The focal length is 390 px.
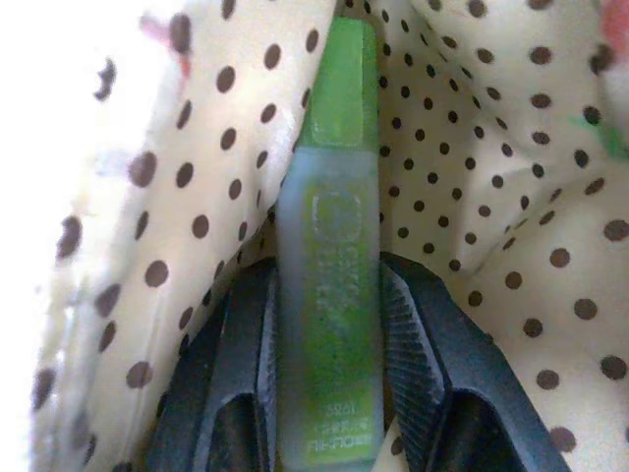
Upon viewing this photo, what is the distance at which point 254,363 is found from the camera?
6.2cm

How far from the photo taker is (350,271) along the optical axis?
88mm

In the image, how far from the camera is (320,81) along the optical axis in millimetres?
86

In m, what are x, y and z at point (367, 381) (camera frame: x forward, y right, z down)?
(0.088, 0.013, 0.033)

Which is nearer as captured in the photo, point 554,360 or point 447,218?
point 554,360

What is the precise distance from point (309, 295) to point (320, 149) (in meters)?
0.033

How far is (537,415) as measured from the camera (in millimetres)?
57

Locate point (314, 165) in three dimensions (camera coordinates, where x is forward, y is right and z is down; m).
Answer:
(0.087, 0.001, -0.015)

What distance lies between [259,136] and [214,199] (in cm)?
1.5

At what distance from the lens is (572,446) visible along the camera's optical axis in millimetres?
69

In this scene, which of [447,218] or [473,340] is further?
[447,218]

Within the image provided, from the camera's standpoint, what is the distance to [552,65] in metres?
0.069

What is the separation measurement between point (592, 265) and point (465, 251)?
0.032 m

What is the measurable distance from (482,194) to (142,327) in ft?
0.282

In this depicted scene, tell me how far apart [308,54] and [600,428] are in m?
0.088

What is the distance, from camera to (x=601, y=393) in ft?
0.227

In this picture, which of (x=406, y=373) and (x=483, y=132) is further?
(x=483, y=132)

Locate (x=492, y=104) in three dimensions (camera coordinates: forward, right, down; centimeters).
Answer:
(8.9, 4.2, -3.0)

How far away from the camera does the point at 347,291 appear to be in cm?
8.7

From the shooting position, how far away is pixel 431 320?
68 millimetres

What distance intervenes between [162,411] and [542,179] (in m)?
0.092
